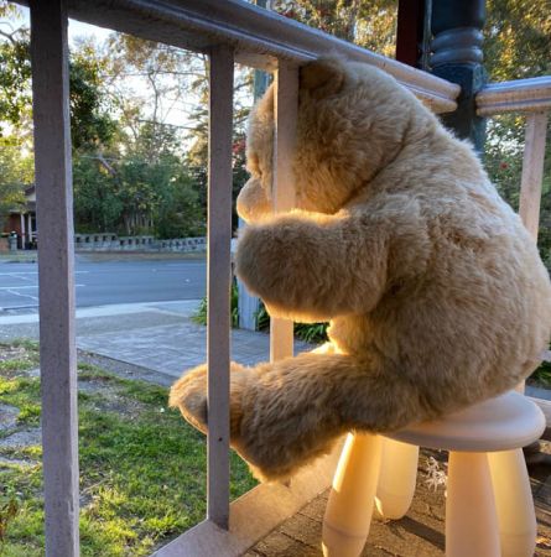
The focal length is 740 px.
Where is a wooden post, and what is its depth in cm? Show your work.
Pixel: (218, 277)
Endpoints: (218, 522), (222, 47)
Apparent span = sqrt((222 - 218)**2 + (522 - 47)**2) = 475 px
Physical span ~ 73.0 cm
Depth = focal length * physical span / apparent span = 740 * 73.0 / 475 = 113.7 cm
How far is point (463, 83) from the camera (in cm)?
161.2
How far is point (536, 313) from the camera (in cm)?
114.7
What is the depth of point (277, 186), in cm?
119.8
